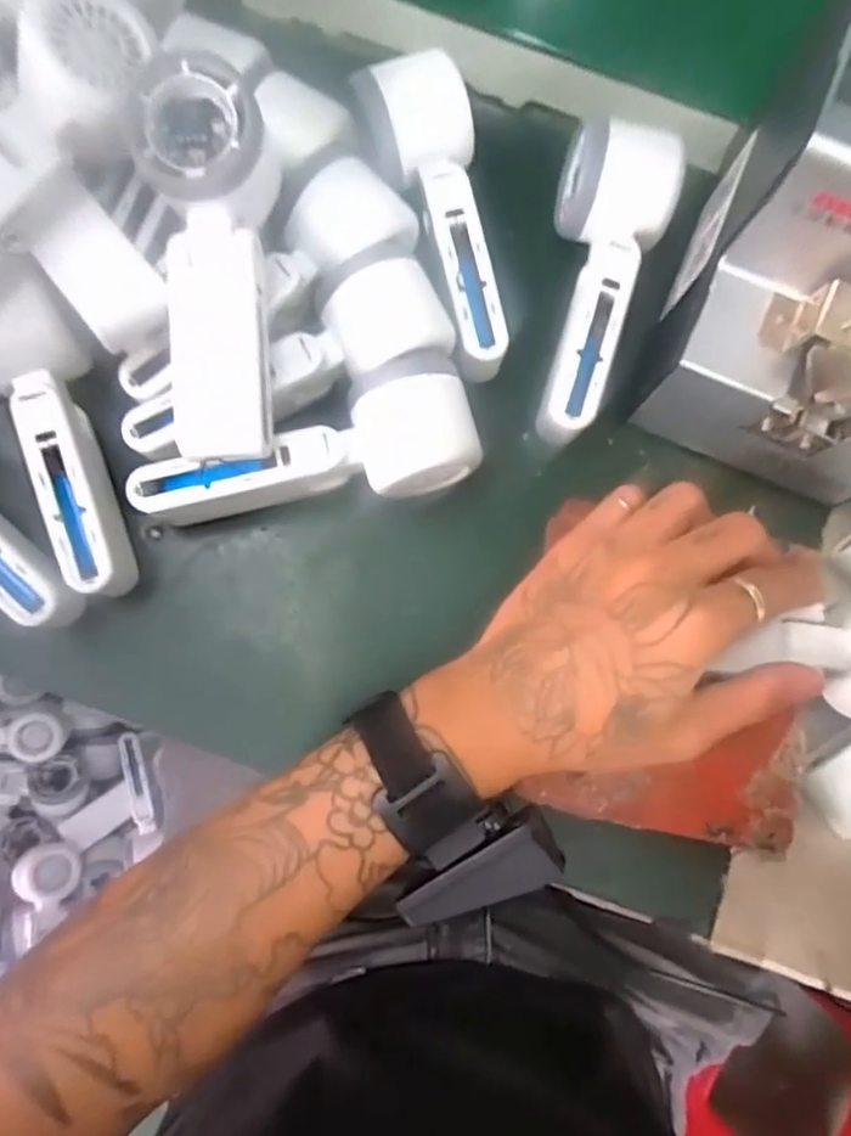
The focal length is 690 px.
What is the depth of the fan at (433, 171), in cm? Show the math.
Opposite edges: (391, 58), (496, 374)
Physical span ≈ 17.6 cm
Span in pixels = sqrt((496 - 391)^2 + (374 - 58)^2) = 333 px
Distance = focal length * physical span / span in pixels = 690 * 17.6 / 333 = 36.5 cm
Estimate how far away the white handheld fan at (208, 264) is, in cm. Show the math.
Opposite edges: (188, 51), (252, 458)
Physical span ≈ 19.0 cm
Span in pixels = sqrt((252 - 188)^2 + (458 - 51)^2) = 412 px
Distance = focal length * physical span / span in pixels = 690 * 19.0 / 412 = 31.8 cm
